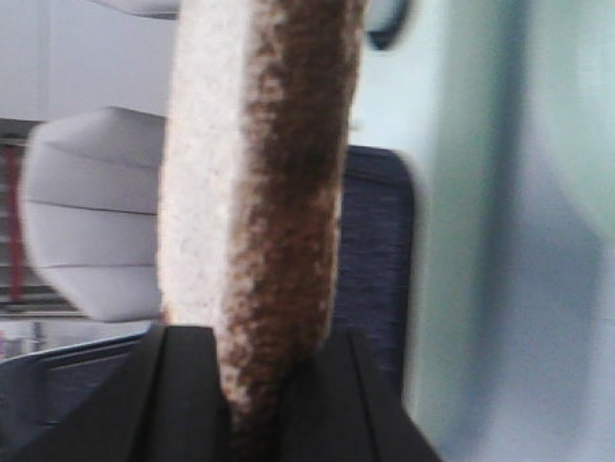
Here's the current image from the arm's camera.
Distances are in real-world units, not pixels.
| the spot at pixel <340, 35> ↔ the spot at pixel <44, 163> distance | 61.4 inches |
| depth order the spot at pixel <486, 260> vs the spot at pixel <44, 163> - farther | the spot at pixel <44, 163> |
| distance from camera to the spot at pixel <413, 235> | 11.8 inches |
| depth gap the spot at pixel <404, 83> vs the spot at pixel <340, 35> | 8.6 inches |
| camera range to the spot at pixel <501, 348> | 13.3 inches |
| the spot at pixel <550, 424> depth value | 12.3 inches |
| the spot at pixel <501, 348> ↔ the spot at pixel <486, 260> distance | 1.7 inches |
